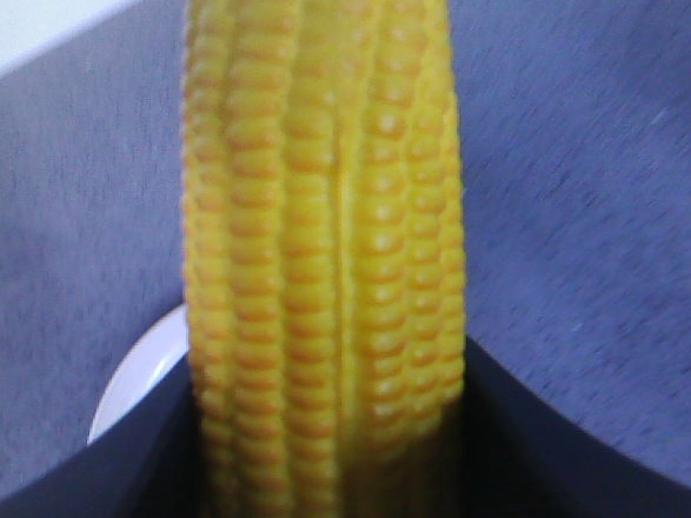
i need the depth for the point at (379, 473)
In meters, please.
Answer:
0.073
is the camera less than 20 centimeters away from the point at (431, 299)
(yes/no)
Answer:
Yes
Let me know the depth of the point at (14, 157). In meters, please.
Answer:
0.443
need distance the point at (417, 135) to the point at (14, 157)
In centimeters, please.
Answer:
44.8
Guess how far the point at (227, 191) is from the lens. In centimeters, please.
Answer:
8.6
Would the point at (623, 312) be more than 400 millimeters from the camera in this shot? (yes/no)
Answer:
No
